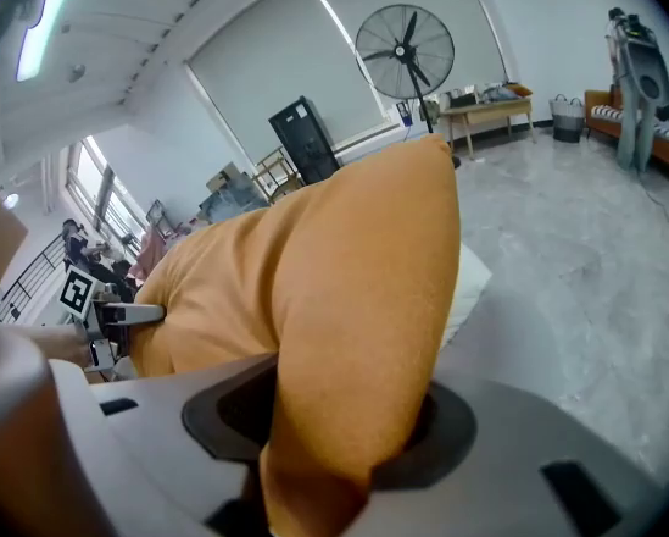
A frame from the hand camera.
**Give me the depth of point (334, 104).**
65.0 inches

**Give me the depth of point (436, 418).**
2.9 inches

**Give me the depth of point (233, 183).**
70.2 inches

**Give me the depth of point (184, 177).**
81.8 inches

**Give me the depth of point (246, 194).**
77.1 inches

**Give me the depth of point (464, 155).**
56.4 inches

